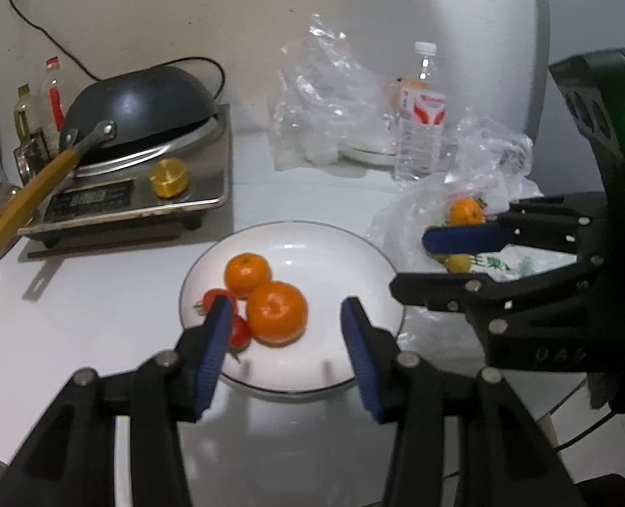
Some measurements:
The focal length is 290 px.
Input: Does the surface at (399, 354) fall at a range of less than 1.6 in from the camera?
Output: no
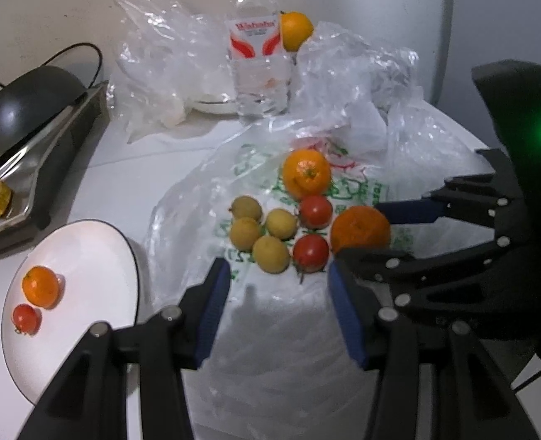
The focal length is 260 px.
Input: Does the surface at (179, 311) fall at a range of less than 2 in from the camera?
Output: no
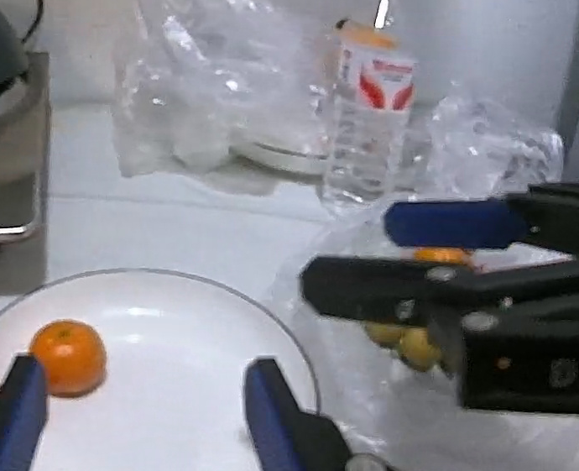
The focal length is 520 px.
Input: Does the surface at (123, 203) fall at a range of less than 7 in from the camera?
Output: no
